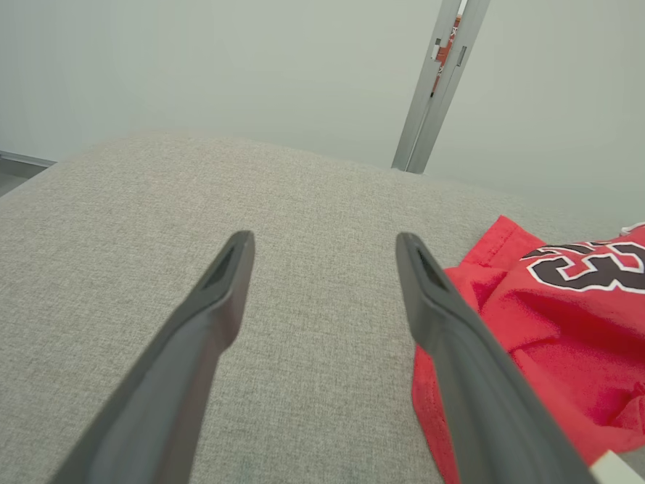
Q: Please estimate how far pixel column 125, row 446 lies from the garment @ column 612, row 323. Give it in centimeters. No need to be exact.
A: 26 cm.
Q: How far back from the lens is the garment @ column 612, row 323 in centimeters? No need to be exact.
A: 21 cm.
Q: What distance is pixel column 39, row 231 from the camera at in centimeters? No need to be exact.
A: 26 cm.
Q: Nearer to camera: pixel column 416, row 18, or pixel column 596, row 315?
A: Pixel column 596, row 315.
